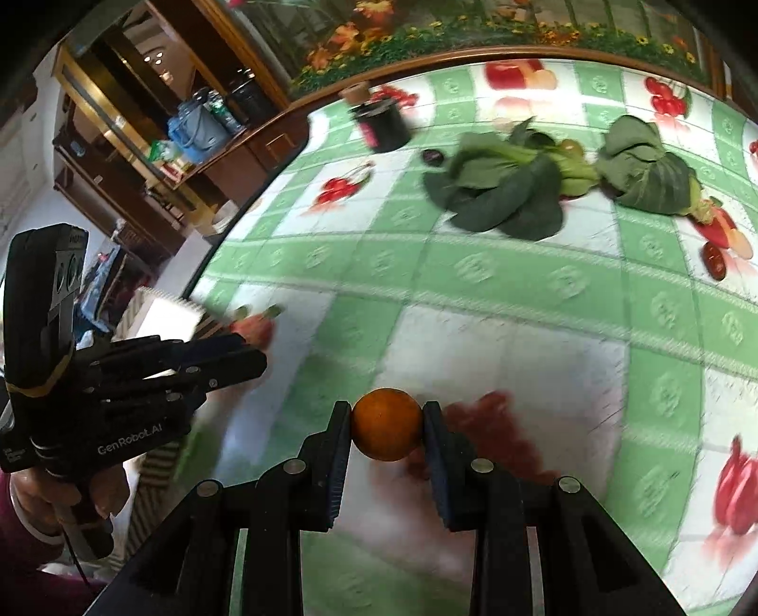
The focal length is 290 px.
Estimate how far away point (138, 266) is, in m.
2.601
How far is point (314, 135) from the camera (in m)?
0.416
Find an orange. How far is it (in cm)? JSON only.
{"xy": [385, 420], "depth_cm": 10.9}
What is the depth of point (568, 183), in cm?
15.8
